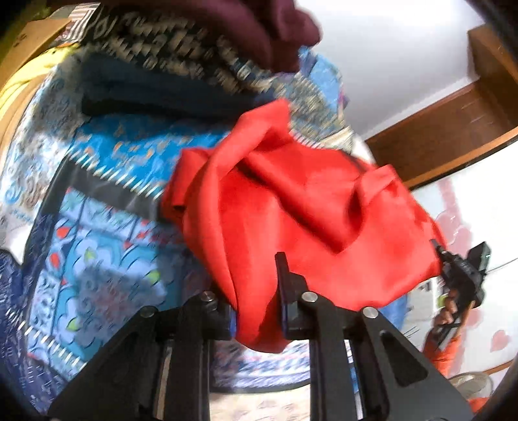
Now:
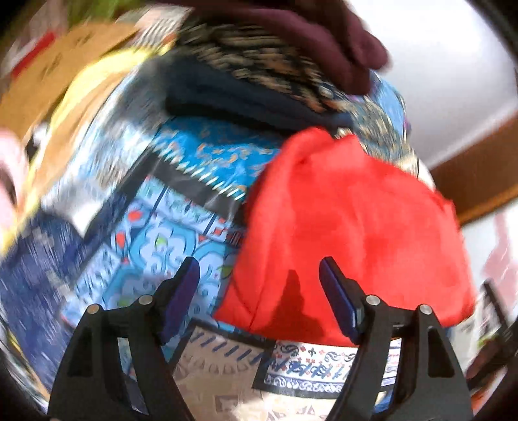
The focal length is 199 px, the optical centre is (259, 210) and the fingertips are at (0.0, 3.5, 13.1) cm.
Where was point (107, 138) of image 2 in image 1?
[27, 154]
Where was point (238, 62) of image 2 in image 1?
[146, 52]
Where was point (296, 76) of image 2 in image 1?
[210, 58]
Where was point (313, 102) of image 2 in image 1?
[230, 84]
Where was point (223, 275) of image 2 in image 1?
[152, 281]
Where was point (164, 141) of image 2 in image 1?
[80, 147]
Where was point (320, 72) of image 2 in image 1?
[236, 51]
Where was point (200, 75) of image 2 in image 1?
[111, 70]
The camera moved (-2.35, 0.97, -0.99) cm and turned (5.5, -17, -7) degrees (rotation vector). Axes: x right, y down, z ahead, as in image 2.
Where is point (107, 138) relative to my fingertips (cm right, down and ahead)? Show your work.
In image 1: (27, 154)
Lens distortion: too large to triangulate
Depth by eye ~ 16.1 cm
Right of the camera ~ -16.7 cm
Down from the camera ~ -7.9 cm
Offset = (right, down, depth) - fingertips = (-16.7, -7.9, 16.1) - (0.0, 3.5, 13.1) = (-16.7, -11.4, 3.0) cm
Between the fingers? no
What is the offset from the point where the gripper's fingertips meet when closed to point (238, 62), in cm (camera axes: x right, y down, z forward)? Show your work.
In image 1: (146, 52)
Lens distortion: too large to triangulate
Depth by eye ~ 16.3 cm
Right of the camera ~ -2.1 cm
Down from the camera ~ -15.2 cm
Offset = (right, down, depth) - fingertips = (-2.1, -15.2, 16.3) - (0.0, 3.5, 13.1) = (-2.1, -18.7, 3.2) cm
Between the fingers? no
